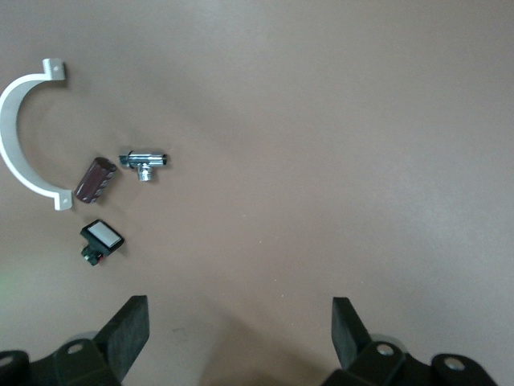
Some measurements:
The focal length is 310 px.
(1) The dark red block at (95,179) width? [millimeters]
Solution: 30 mm
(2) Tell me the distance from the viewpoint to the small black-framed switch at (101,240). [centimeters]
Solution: 42.3 cm
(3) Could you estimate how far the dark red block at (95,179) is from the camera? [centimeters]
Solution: 40.9 cm
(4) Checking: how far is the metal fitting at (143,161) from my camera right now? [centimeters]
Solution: 39.8 cm
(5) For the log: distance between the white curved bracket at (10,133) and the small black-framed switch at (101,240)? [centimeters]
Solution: 19.6 cm
